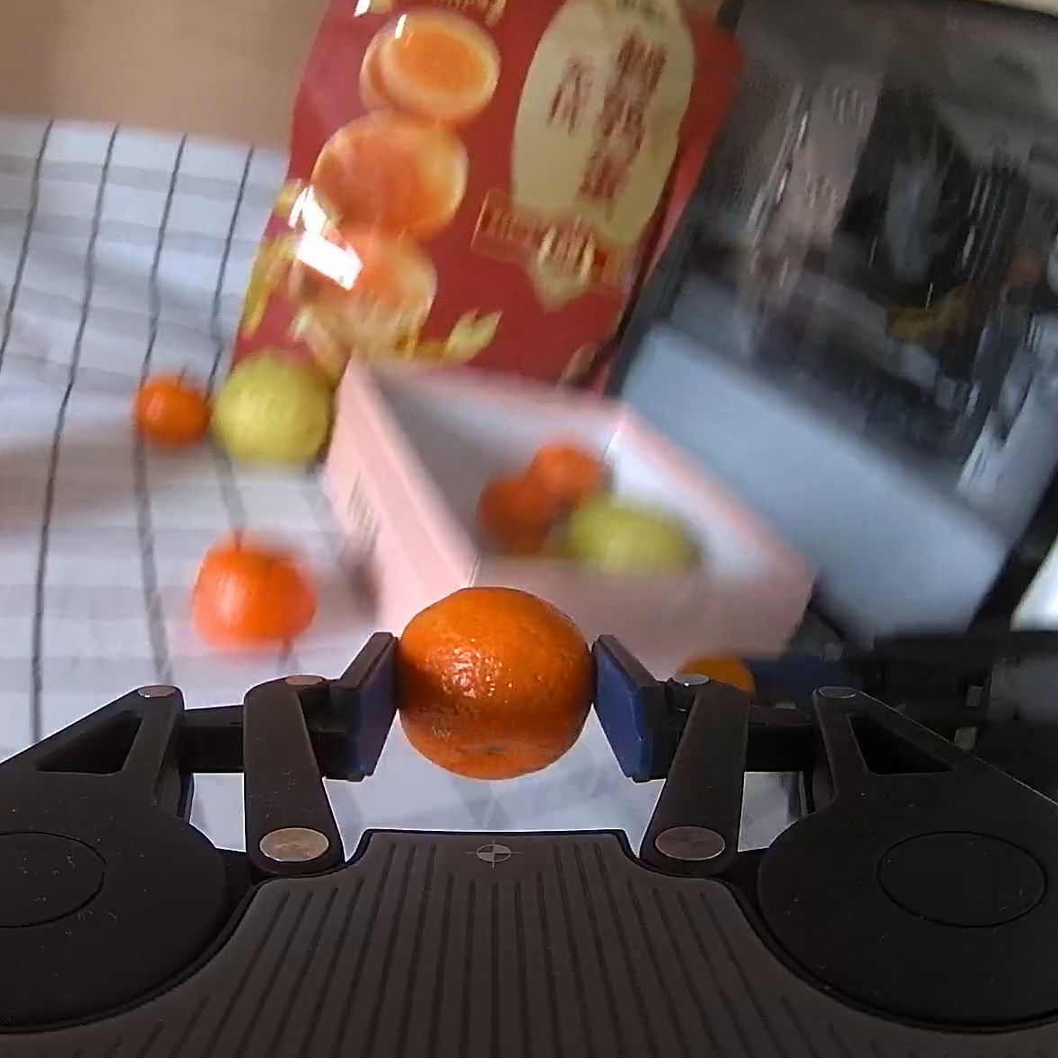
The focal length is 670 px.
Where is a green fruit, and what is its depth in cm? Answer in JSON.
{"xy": [272, 403], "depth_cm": 33.8}
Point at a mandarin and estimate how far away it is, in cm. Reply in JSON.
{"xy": [496, 670], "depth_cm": 12.4}
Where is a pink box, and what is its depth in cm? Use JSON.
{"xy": [746, 598], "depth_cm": 28.5}
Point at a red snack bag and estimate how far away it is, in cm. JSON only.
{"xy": [496, 107], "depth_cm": 34.7}
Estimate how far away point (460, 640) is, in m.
0.13
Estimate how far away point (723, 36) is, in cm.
37.8
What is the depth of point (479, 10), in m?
0.32
